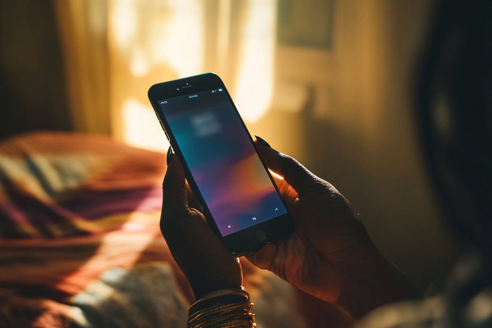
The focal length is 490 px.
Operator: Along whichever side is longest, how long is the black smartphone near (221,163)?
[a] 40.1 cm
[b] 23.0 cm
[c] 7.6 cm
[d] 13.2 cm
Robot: d
